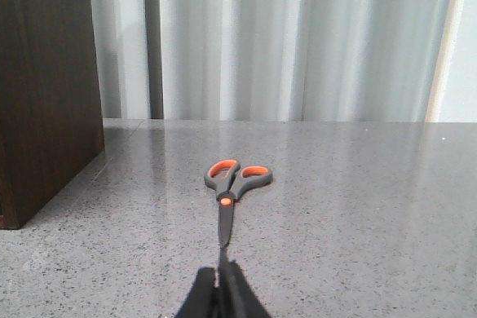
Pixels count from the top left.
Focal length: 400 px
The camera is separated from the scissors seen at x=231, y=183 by 453 millimeters.
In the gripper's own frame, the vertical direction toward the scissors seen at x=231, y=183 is down.
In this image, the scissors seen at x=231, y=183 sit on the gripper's right.
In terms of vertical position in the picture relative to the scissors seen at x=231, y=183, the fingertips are further down.
